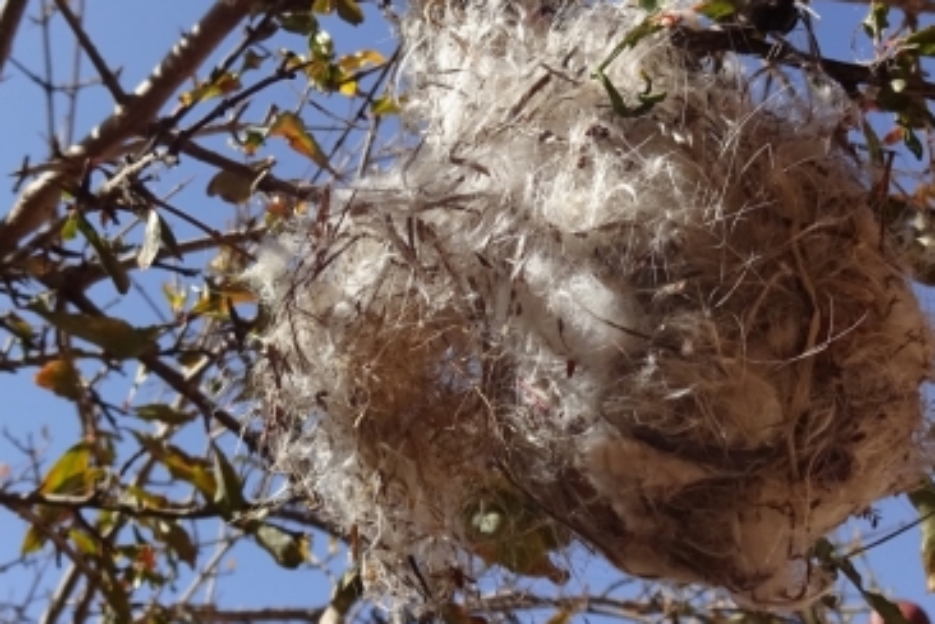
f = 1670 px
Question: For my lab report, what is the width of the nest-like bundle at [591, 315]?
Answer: 12.0 centimetres.

